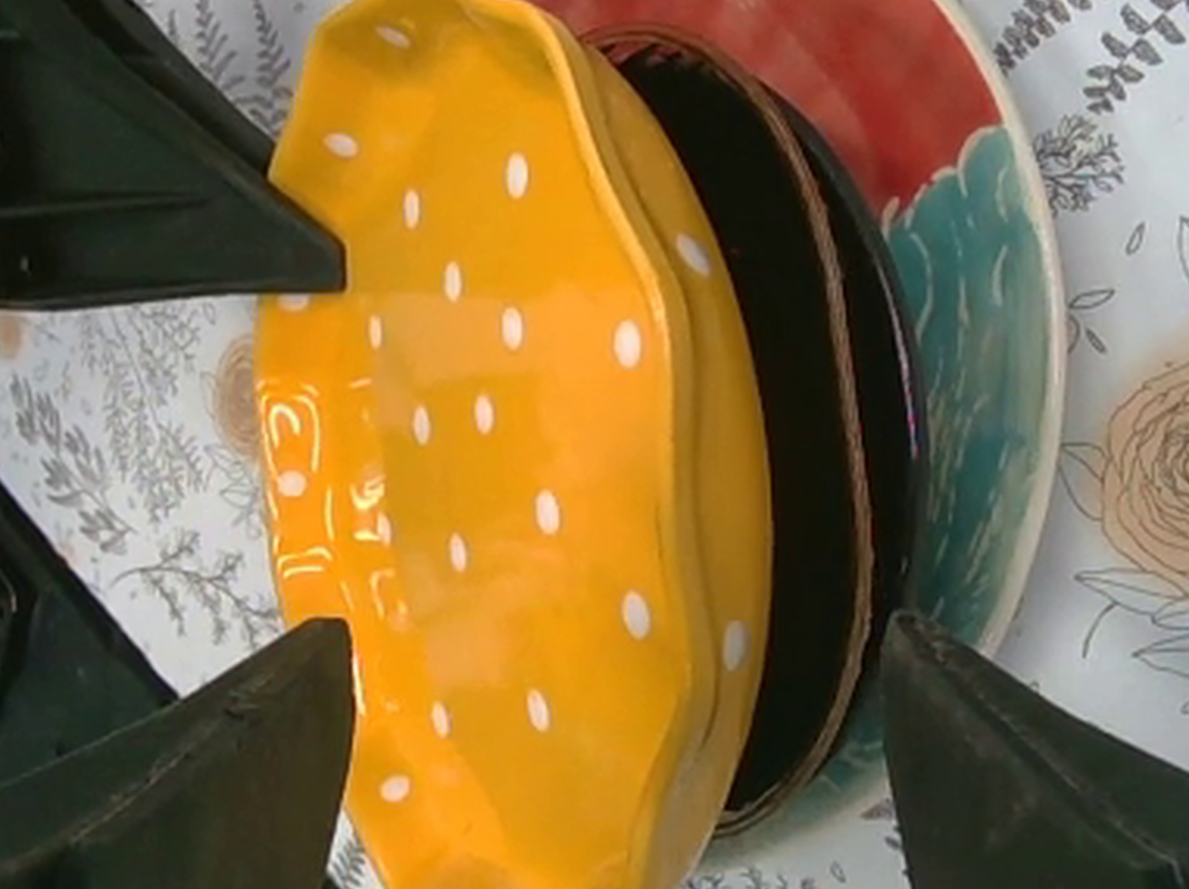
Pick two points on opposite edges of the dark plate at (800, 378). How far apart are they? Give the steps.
Real size ≈ 11.6 cm
Edges: (737, 66), (842, 745)
Size in the image = √((842 − 737)² + (745 − 66)²) = 687 px
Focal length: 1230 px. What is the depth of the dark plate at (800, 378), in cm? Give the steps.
Depth = focal length × real size / size in the image = 1230 × 11.6 / 687 = 20.8 cm
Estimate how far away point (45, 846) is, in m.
0.078
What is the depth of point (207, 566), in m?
0.414
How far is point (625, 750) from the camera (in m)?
0.216
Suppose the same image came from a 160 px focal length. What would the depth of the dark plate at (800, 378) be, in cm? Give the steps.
Depth = focal length × real size / size in the image = 160 × 11.6 / 687 = 2.7 cm
